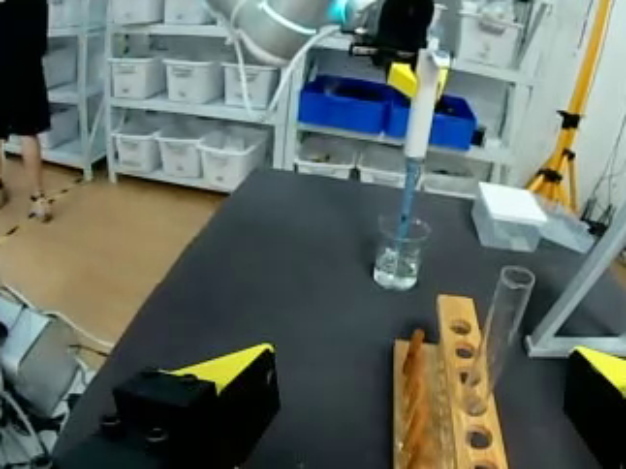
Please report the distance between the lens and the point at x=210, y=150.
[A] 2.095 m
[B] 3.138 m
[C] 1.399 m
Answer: [A] 2.095 m
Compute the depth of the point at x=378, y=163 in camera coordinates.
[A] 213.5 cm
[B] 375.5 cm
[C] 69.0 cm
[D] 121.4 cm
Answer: [A] 213.5 cm
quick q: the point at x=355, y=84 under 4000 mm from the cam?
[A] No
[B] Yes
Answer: [B] Yes
